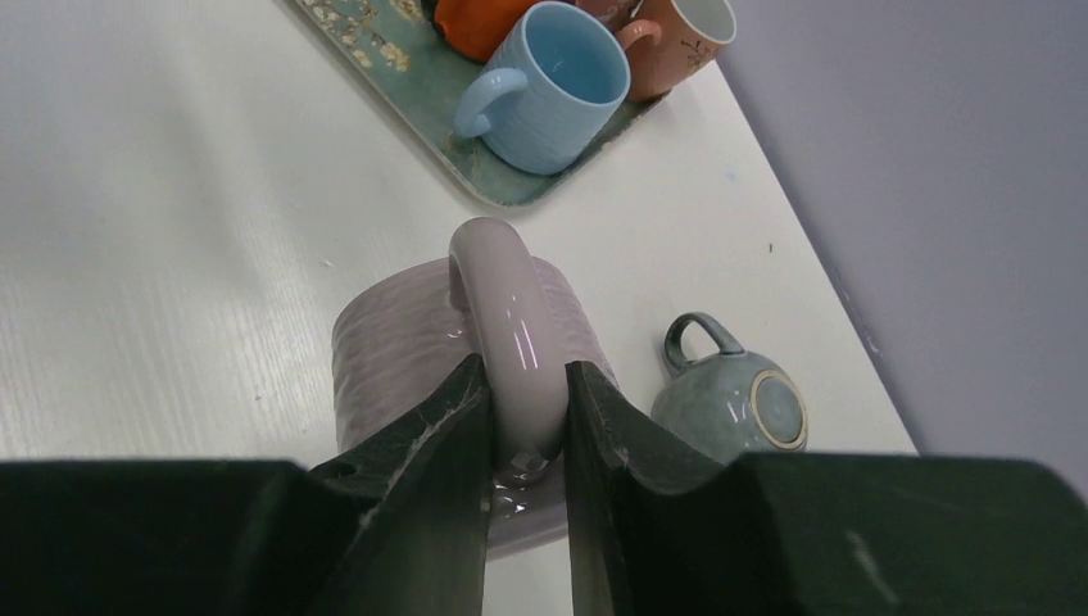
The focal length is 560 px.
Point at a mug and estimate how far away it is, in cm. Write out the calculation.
Position in the image: (542, 99)
Edge pixels: (496, 54), (598, 131)
Span in the image = sqrt((598 - 496)^2 + (131 - 54)^2) = 128 px
True span ≈ 9.0 cm
Distance from the camera = focal length * true span / span in the image = 560 * 9.0 / 128 = 39.4 cm
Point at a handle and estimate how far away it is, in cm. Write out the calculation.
Position in the image: (501, 82)
Edge pixels: (456, 134), (513, 69)
Span in the image = sqrt((513 - 456)^2 + (134 - 69)^2) = 86 px
True span ≈ 6.0 cm
Distance from the camera = focal length * true span / span in the image = 560 * 6.0 / 86 = 39.1 cm
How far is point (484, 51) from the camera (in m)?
0.441
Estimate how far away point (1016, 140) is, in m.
0.457
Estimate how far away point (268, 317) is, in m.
0.318
